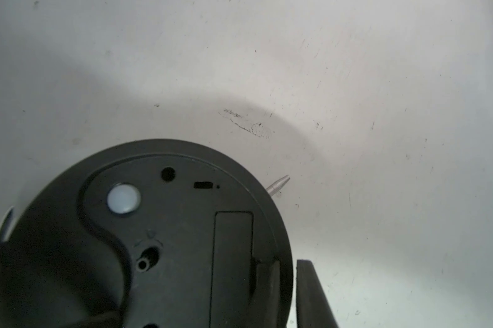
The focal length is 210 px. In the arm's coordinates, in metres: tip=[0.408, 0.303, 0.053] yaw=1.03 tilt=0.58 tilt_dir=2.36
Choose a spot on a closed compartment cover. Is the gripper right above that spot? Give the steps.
Closed compartment cover: at (234, 262)
Going straight down, the gripper lands at: (258, 234)
Error right in the picture ≈ -0.016 m
Error up in the picture ≈ 0.001 m
Picture right, in the arm's axes = (cos(yaw), sin(yaw)) = (cos(1.03), sin(1.03)) = (0.515, 0.857)
Picture up, in the arm's axes = (-sin(yaw), cos(yaw)) = (-0.857, 0.515)
Move = error right × picture right + error up × picture up = -0.016 × (0.515, 0.857) + 0.001 × (-0.857, 0.515) = (-0.009, -0.013) m
Goal = tip + move = (0.408, 0.303) + (-0.009, -0.013) = (0.399, 0.290) m
Distance to move = √((-0.009)² + (-0.013)²) = 0.016 m
Lined up (within 0.02 m)? 0.016 < 0.02, so yes
